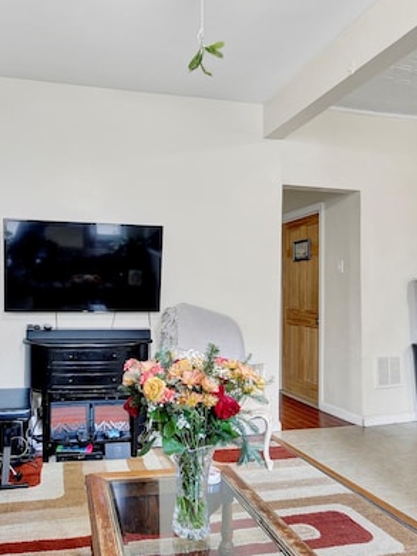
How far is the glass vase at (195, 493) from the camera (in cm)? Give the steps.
Endpoints: (194, 449), (189, 540)
Physical span ≈ 27.9 cm
Apparent span = √((194 - 189)² + (540 - 449)²) = 91 px
Focal length ≈ 480 px
Distance from the camera = focal length × physical span / apparent span = 480 × 27.9 / 91 = 147.2 cm
